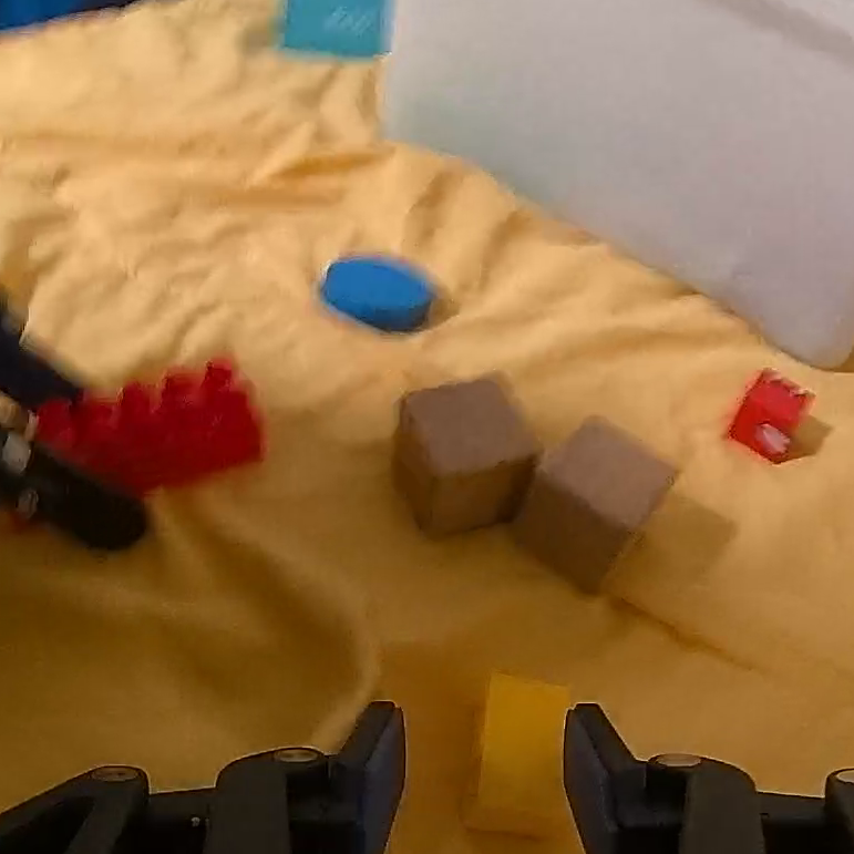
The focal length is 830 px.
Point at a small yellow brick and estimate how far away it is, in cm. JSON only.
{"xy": [515, 761], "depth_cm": 16.2}
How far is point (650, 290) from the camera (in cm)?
30.5
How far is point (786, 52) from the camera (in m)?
0.23
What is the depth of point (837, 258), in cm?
26.6
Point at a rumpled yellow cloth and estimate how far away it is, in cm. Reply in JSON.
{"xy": [233, 152], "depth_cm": 30.8}
